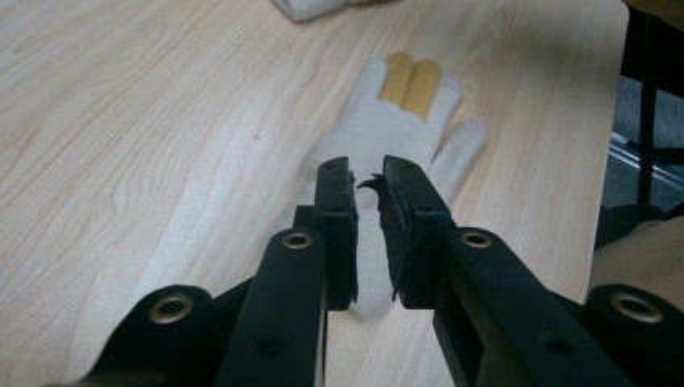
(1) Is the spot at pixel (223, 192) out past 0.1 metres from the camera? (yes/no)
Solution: yes
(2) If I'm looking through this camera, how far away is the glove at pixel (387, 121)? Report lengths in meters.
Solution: 0.249
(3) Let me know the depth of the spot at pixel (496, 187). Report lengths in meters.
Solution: 0.243
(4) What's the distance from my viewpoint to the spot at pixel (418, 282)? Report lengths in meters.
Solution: 0.085
